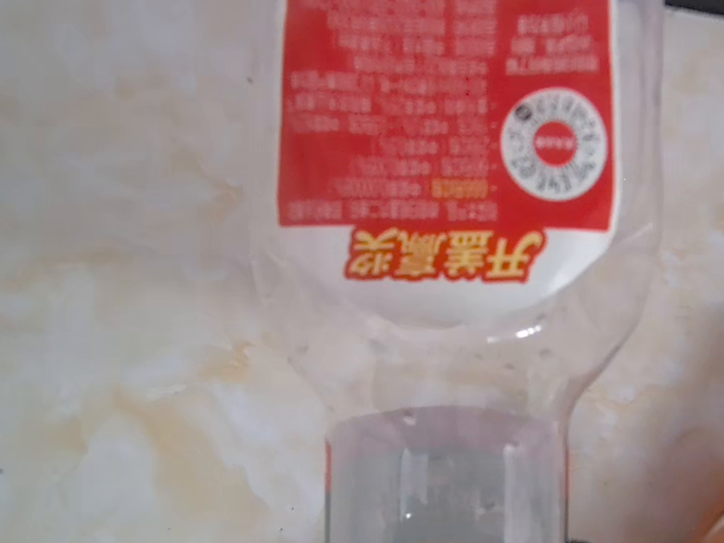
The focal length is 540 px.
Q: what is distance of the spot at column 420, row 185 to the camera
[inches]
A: 2.8 in
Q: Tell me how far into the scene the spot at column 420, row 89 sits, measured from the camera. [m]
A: 0.074 m
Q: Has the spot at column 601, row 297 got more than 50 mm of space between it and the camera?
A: yes
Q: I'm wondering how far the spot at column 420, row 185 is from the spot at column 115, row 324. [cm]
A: 16.6 cm
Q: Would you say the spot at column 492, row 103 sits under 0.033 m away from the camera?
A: no
